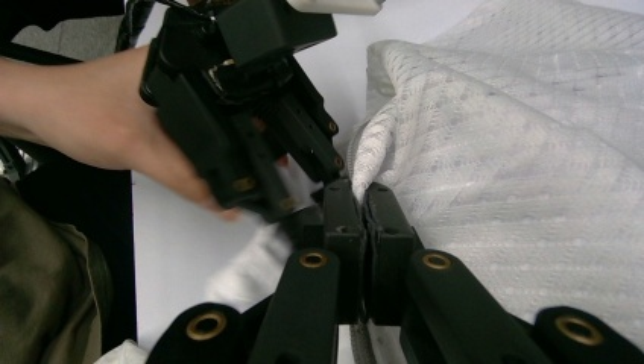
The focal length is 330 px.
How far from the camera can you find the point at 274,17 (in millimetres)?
124

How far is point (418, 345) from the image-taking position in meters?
0.07

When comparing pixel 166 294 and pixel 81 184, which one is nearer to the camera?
pixel 166 294

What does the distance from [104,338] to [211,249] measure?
0.647 feet

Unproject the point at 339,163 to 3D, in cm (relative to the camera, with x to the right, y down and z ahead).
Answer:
(1.0, -1.0, 18.0)

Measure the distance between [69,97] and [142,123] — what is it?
41 mm

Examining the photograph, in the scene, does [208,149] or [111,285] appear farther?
[111,285]

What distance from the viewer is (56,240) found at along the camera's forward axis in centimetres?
33.5

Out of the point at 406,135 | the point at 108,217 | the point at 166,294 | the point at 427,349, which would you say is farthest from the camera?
the point at 108,217

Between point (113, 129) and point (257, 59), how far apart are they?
92mm

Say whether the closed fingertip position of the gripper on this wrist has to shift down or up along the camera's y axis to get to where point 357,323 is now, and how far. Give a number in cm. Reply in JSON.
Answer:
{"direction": "down", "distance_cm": 2.8}

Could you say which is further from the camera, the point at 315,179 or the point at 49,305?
the point at 49,305

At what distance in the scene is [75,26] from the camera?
1.36 meters

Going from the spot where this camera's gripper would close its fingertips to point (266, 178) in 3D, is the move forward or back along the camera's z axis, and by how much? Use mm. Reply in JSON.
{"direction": "forward", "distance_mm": 31}

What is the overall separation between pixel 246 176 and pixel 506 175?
0.417 ft

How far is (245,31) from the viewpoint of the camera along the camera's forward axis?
0.13m

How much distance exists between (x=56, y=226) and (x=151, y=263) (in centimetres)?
20.9

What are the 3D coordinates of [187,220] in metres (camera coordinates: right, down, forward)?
(-0.095, 0.028, 0.234)

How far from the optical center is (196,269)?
0.22m

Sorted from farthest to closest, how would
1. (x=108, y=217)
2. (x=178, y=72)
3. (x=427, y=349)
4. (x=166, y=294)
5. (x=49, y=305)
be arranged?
(x=108, y=217) → (x=49, y=305) → (x=166, y=294) → (x=178, y=72) → (x=427, y=349)

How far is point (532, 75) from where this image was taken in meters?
0.22

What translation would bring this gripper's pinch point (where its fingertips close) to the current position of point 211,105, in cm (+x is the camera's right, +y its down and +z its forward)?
(-5.4, -3.8, 2.5)

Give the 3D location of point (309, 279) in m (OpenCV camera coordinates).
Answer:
(-0.002, 0.019, 0.064)

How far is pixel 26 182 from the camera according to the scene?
37.7 cm

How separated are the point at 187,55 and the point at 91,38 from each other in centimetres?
155.6

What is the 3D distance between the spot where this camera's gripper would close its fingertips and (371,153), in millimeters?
26

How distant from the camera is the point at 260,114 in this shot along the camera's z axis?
0.572ft
